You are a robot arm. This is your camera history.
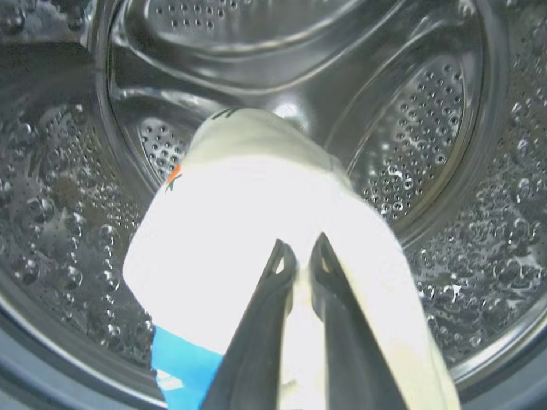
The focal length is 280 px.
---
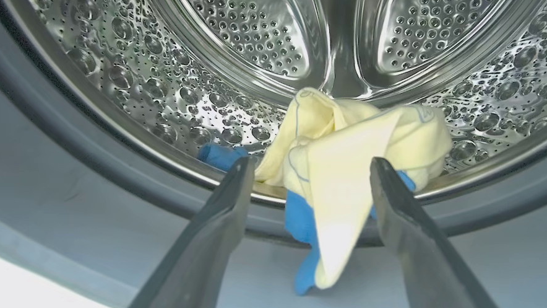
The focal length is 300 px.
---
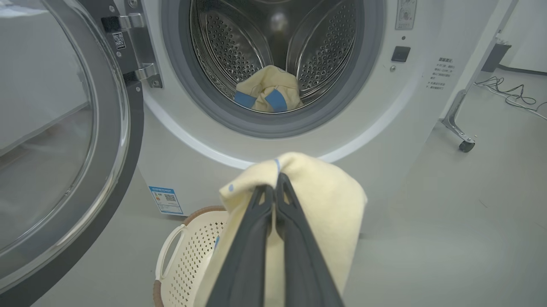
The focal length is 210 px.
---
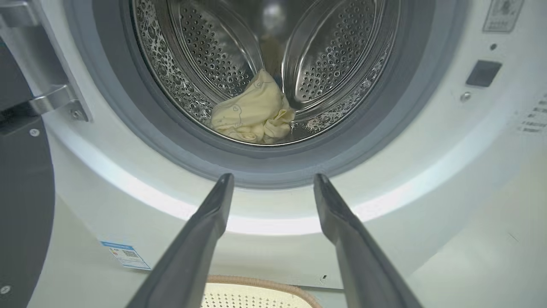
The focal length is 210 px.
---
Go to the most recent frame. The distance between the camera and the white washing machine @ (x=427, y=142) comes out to 22.1 cm.
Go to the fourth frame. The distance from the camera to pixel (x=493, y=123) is 18.9 cm.
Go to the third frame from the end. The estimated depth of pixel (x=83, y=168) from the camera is 20.4 cm.
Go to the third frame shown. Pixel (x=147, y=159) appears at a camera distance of 46.6 cm.
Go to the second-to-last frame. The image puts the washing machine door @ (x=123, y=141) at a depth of 23.0 cm.
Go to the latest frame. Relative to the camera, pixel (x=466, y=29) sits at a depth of 15.8 cm.
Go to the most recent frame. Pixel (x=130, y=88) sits 22.2 cm from the camera.
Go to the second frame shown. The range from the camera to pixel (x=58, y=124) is 20.4 cm.
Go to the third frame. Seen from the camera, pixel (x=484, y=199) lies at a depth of 70.9 cm.
